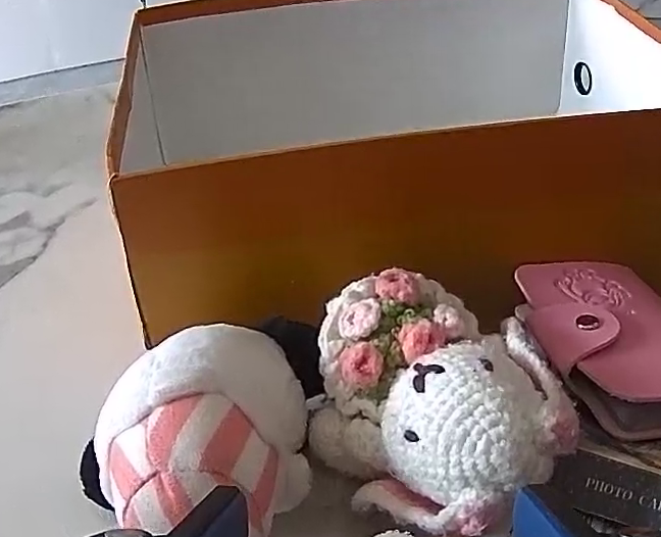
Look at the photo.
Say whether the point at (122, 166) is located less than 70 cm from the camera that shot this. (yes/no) yes
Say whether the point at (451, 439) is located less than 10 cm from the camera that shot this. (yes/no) no
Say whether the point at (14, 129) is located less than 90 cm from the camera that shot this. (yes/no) yes
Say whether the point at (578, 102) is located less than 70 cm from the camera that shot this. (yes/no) yes
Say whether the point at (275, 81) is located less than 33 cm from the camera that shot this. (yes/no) no
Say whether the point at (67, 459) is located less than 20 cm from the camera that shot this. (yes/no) no
